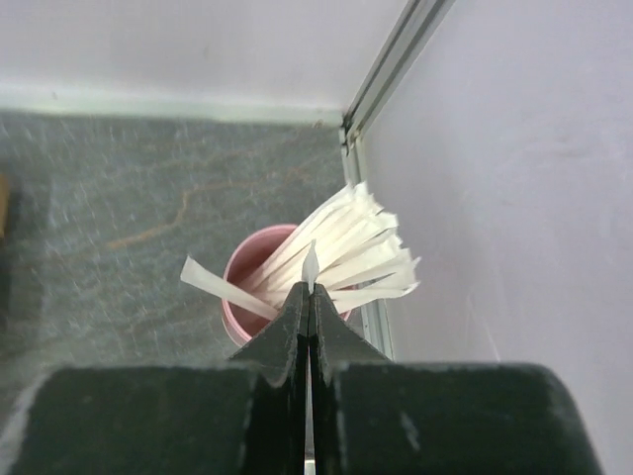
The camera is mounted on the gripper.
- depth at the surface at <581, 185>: 0.25m.
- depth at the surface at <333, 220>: 0.29m.
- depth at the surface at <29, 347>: 0.39m.
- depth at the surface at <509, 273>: 0.32m.
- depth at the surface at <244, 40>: 0.43m.
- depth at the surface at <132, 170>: 0.46m.
